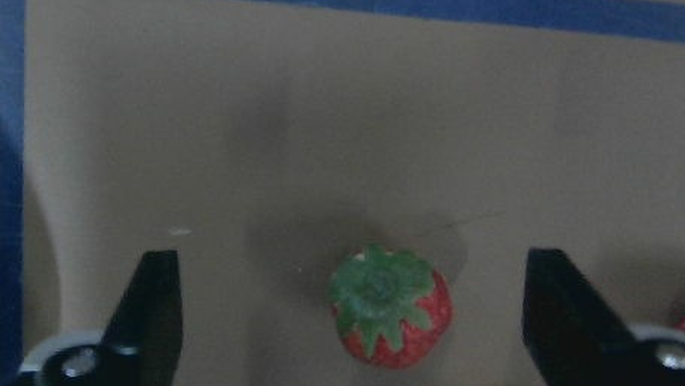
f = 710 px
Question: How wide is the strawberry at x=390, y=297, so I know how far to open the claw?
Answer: A gripper closing on the strawberry at x=390, y=297 needs an opening of about 3.0 cm.

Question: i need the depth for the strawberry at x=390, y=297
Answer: From the viewpoint of this photo, the strawberry at x=390, y=297 is 17.6 cm away.

